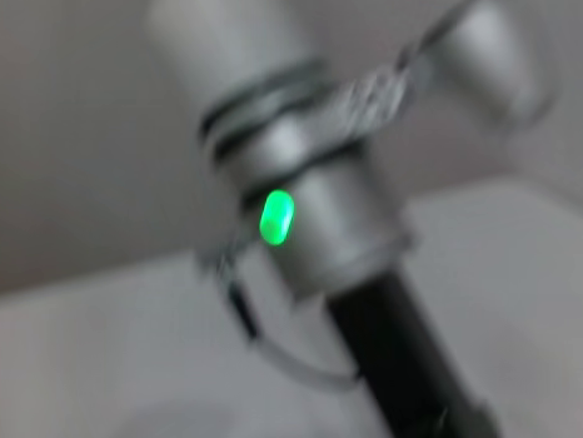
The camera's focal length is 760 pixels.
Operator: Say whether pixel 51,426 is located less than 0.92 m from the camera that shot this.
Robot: Yes.
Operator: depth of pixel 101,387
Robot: 0.625 m.
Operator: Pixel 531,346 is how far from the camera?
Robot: 0.580 m.
